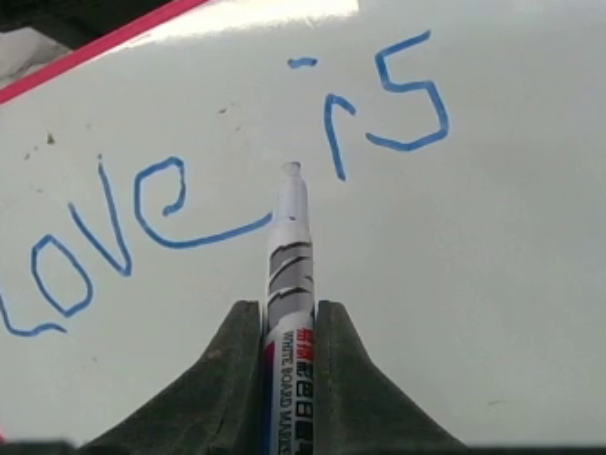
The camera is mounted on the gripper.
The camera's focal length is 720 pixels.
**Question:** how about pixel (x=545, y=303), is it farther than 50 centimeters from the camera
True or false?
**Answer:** false

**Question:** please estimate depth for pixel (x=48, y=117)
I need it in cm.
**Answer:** 31.6 centimeters

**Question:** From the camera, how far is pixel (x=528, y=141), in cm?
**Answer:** 25.4 centimeters

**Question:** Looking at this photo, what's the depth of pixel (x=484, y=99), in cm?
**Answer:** 25.3 centimeters

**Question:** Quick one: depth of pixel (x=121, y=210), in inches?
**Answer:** 12.3 inches

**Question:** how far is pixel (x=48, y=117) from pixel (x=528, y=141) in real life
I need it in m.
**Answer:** 0.203 meters

